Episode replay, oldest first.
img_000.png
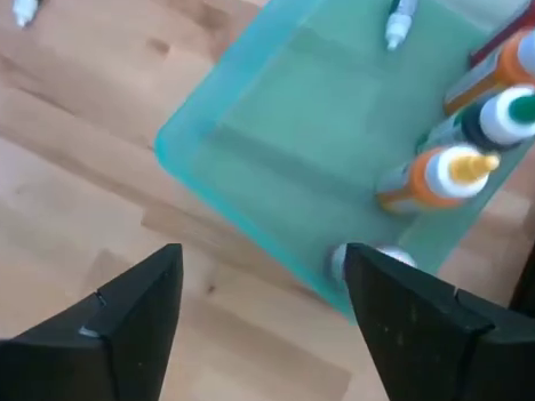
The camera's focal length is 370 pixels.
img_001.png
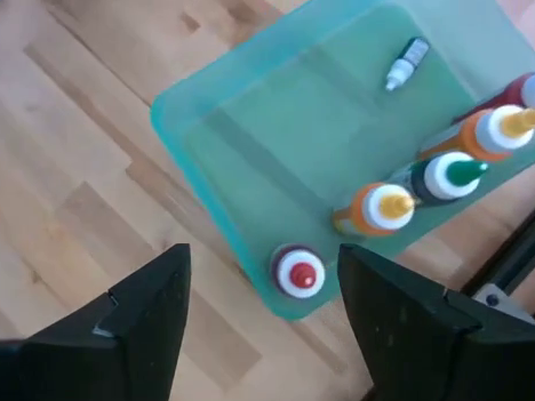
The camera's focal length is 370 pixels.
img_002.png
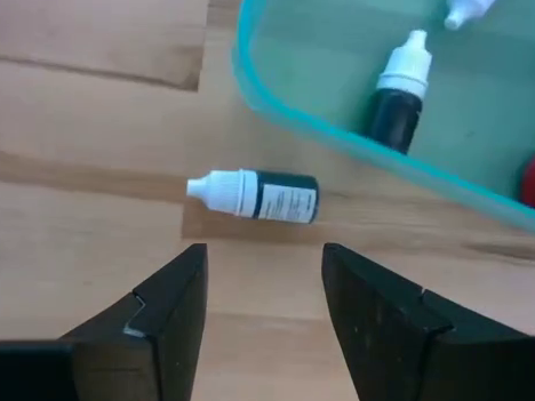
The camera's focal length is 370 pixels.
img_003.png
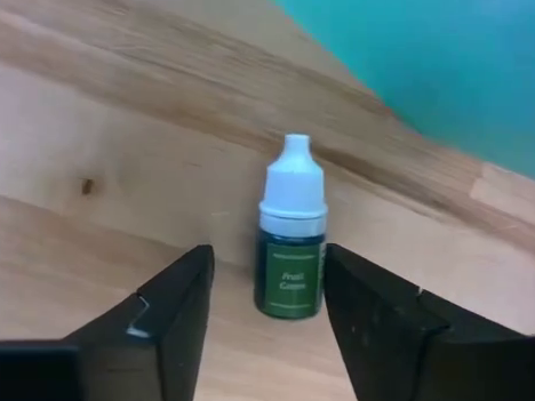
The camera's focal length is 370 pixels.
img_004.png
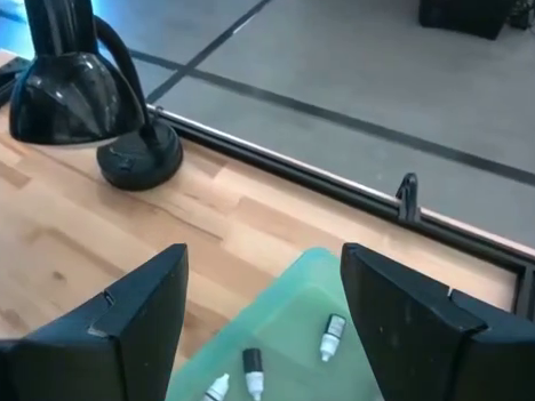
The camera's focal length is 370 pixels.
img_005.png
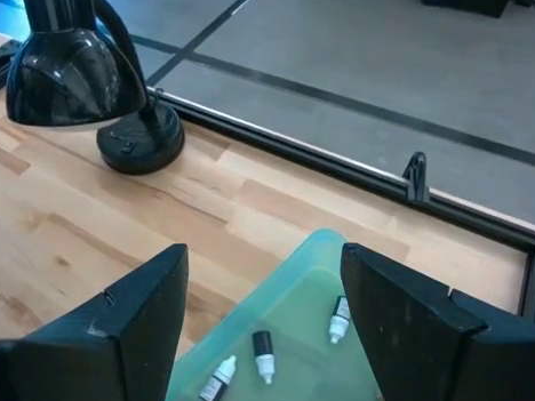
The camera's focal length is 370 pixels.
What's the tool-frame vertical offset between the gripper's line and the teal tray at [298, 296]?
Around 191 mm down, I think.
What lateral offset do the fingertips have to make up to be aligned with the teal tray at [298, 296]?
It comes to 58 mm to the right.
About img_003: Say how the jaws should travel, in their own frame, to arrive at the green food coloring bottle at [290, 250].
The green food coloring bottle at [290, 250] is 3 mm to the right, 12 mm up and 14 mm back.
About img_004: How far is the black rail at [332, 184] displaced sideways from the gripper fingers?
For the black rail at [332, 184]: 120 mm to the right.
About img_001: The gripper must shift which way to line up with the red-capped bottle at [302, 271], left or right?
My answer: right.
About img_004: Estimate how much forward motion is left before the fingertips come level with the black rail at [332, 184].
About 395 mm, forward only.
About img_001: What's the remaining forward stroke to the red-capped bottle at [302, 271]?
The red-capped bottle at [302, 271] is 97 mm ahead.
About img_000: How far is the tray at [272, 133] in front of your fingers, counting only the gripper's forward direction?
204 mm more.
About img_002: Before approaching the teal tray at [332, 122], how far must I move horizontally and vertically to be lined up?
Shift 28 mm to the right and 32 mm up.
